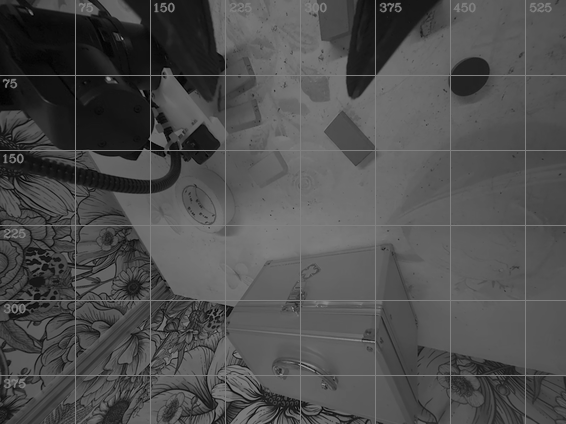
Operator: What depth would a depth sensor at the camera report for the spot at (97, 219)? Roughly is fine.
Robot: The depth is 695 mm.
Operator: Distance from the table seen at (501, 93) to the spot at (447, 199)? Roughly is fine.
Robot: Somewhere around 113 mm.
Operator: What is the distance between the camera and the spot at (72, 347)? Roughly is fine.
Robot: The depth is 629 mm.
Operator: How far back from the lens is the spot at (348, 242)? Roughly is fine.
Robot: 395 mm.
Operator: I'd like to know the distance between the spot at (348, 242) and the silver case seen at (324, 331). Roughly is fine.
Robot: Approximately 156 mm.
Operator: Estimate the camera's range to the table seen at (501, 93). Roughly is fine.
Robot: I'd estimate 236 mm.
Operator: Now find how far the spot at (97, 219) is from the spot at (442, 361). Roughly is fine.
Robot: Somewhere around 904 mm.
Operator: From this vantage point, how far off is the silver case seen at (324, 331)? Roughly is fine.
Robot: It's about 278 mm away.
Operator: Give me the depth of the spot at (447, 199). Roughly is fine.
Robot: About 300 mm.
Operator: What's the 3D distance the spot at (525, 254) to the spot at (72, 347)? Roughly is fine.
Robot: Best guess: 975 mm.
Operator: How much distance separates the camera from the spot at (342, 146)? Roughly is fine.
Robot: It's 311 mm away.
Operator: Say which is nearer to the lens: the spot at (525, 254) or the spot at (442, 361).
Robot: The closer one is the spot at (525, 254).
